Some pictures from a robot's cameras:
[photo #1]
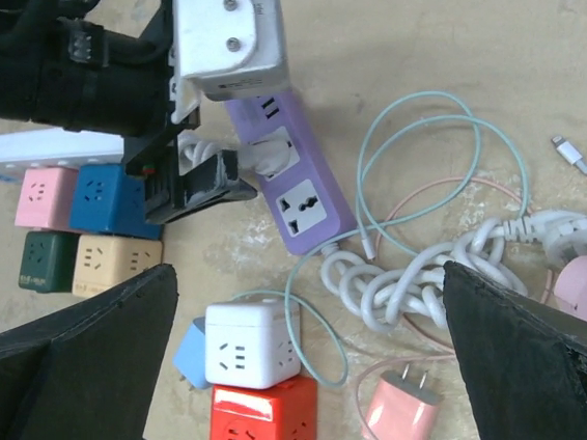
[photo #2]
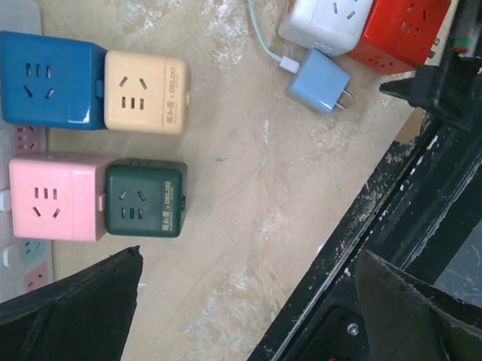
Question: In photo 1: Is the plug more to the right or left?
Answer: right

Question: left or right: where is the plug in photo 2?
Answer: left

